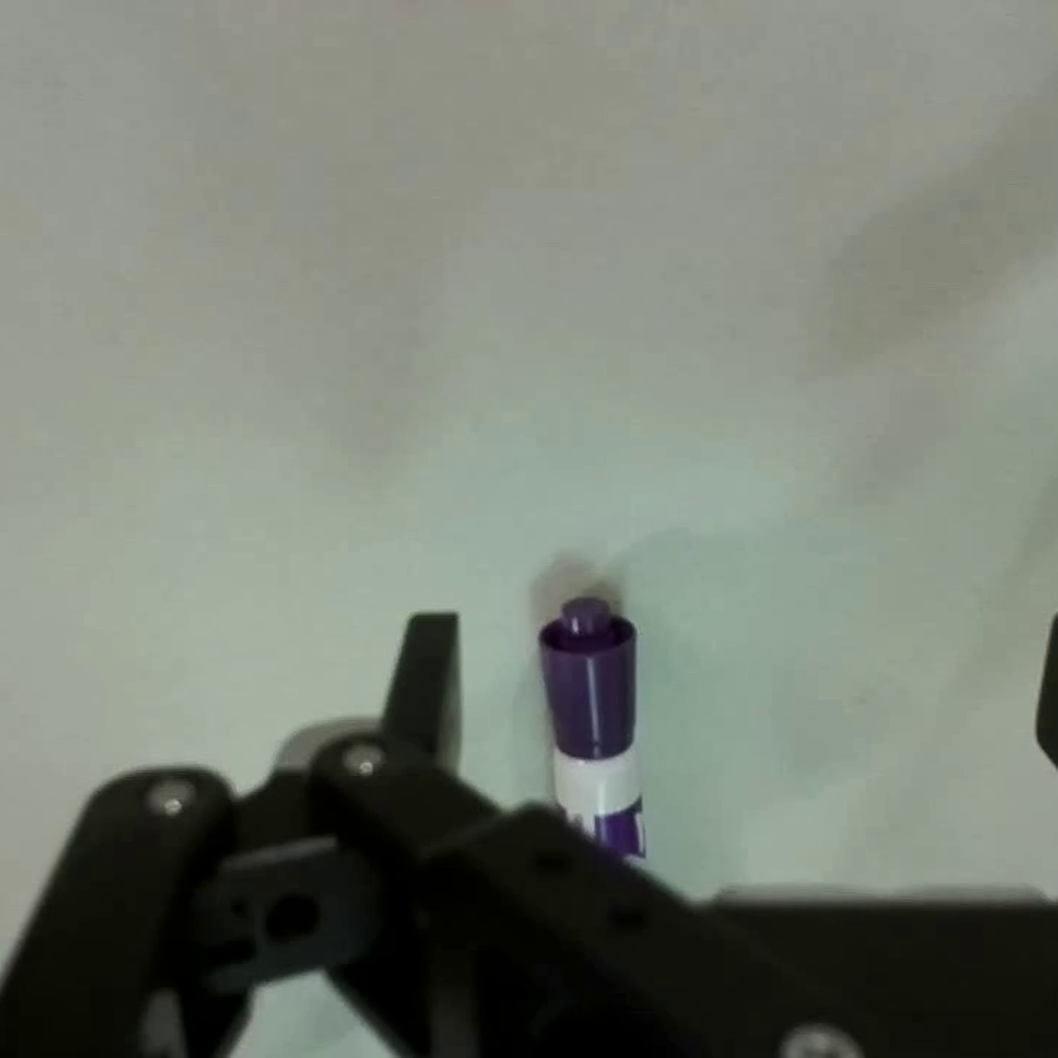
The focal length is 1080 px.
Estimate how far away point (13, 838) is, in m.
0.22
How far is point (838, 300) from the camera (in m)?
0.20
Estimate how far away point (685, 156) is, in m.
0.19
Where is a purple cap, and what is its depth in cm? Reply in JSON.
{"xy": [591, 698], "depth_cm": 19.9}
